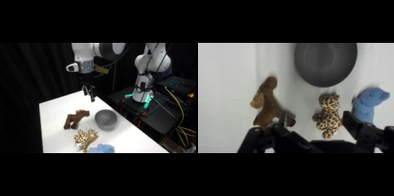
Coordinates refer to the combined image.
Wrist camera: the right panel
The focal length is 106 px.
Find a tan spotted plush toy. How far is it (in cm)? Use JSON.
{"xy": [327, 115], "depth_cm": 36.4}
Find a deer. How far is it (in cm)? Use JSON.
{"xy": [267, 105], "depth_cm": 35.6}
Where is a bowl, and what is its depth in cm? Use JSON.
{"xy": [326, 63], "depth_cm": 35.6}
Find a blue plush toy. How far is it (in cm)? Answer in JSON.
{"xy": [369, 105], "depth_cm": 35.3}
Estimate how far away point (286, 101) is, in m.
0.401
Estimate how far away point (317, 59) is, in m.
0.353
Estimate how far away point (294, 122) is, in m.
0.385
